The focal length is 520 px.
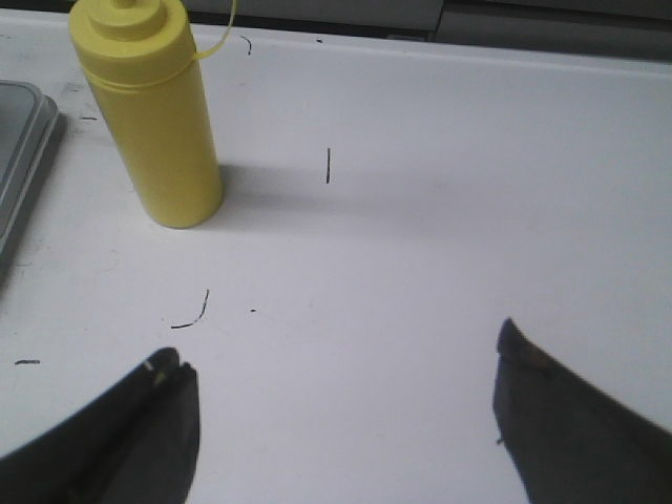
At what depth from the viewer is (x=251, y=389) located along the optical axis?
344 millimetres

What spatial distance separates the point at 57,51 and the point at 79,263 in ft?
0.752

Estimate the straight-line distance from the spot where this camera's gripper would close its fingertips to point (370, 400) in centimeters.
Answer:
24.2

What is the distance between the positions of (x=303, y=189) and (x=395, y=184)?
78mm

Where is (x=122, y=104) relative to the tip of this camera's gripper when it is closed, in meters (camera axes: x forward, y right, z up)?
(0.170, -0.119, 0.106)

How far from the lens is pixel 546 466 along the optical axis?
0.298ft

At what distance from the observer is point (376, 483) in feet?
1.051

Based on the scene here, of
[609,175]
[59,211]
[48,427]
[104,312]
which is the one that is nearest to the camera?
[48,427]

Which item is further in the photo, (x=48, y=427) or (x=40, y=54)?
(x=40, y=54)

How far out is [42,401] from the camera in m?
0.330

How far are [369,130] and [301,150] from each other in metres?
0.066

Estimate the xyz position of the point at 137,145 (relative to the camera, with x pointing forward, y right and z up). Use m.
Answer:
(0.315, -0.119, 0.057)

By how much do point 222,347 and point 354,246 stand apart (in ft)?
0.413

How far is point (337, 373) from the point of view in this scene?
13.91 inches

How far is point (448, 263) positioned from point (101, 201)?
0.276 m

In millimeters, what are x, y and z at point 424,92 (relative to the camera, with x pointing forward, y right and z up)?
(498, 88, 141)

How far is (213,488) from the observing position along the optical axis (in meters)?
0.313

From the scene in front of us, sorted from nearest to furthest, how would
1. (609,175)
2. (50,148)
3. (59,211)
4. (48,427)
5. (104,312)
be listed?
(48,427) < (104,312) < (59,211) < (50,148) < (609,175)

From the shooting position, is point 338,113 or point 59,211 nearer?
point 59,211

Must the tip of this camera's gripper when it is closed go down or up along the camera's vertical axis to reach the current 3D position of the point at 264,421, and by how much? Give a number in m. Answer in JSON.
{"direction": "down", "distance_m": 0.085}

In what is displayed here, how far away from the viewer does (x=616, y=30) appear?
0.529 metres

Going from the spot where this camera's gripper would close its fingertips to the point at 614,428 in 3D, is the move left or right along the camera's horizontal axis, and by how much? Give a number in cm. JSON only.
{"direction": "right", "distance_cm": 3.8}

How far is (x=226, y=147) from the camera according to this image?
44.5 centimetres

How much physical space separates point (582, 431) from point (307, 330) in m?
0.297

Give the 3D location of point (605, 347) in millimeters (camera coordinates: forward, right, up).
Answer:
(379, 198, -78)

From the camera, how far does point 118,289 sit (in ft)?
1.217

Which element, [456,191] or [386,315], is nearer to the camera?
[386,315]
